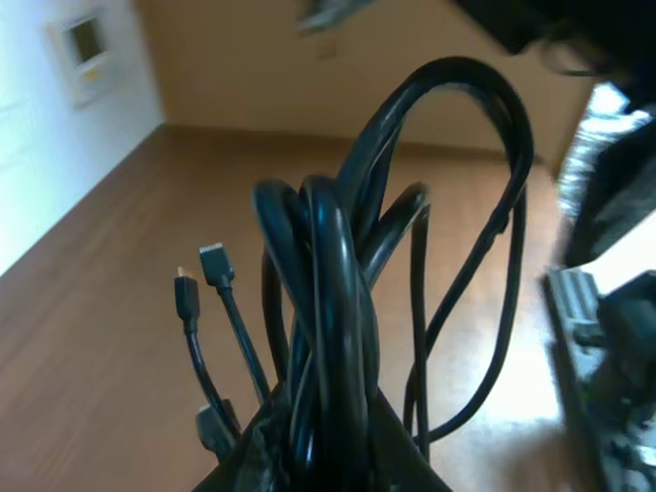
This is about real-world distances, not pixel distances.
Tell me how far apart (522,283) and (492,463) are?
26.3 centimetres

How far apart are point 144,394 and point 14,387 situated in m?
0.14

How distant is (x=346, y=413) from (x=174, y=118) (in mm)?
1020

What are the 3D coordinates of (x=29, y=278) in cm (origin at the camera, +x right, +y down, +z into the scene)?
(-41.1, 4.4, 61.4)

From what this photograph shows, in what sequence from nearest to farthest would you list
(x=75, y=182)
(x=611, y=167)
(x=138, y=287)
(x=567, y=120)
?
1. (x=611, y=167)
2. (x=138, y=287)
3. (x=75, y=182)
4. (x=567, y=120)

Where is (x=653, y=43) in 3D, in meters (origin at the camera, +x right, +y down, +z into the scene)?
(0.107, -0.067, 0.142)

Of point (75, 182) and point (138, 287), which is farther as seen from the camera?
point (75, 182)

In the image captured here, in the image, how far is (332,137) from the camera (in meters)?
0.92

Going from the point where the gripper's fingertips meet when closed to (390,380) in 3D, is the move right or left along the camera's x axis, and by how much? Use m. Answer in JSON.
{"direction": "right", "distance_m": 0.068}

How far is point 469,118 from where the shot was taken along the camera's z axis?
85.0cm

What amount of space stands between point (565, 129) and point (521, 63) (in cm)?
15.7

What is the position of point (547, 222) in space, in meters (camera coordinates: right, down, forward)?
(0.353, -0.038, 0.703)

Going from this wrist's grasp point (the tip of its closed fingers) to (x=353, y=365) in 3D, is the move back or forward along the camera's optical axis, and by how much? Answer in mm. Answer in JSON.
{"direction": "back", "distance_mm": 23}

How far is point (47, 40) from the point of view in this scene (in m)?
0.65

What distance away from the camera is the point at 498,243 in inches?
25.98

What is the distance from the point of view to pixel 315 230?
7.6 centimetres

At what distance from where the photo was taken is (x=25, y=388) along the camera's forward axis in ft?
1.59

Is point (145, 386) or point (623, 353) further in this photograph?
point (145, 386)

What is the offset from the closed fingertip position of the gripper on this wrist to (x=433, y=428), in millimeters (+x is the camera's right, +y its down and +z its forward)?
(106, 150, 348)

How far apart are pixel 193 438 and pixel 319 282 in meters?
0.43

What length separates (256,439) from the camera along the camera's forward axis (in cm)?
6.6

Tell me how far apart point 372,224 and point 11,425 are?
1.713ft

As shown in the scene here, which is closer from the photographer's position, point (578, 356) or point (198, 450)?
point (198, 450)

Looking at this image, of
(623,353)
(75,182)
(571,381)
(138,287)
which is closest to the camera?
(623,353)

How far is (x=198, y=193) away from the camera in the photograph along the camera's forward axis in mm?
766

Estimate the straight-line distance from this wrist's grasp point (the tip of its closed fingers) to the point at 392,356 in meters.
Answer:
0.43

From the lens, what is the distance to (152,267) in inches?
24.75
